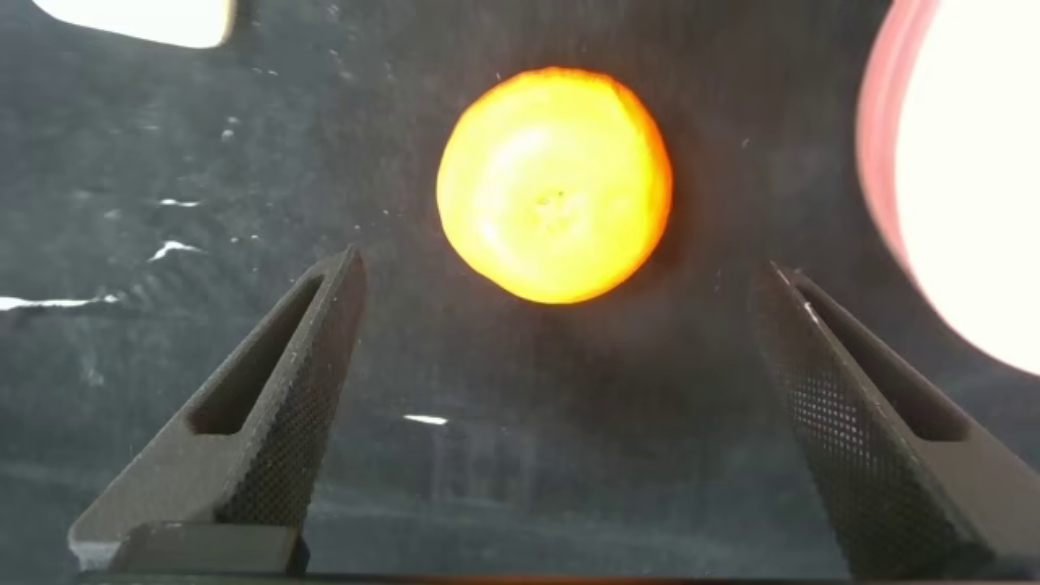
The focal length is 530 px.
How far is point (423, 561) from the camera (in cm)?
29.4
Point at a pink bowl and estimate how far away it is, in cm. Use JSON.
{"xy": [975, 179], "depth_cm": 12.3}
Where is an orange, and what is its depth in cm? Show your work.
Location: (554, 184)
Endpoints: (436, 186), (671, 186)
Span in pixels = 671 - 436 = 235 px
Physical span: about 7.1 cm
Distance = focal length * physical span / span in pixels = 530 * 7.1 / 235 = 16.0 cm
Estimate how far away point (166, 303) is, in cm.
23.4
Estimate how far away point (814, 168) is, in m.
0.190
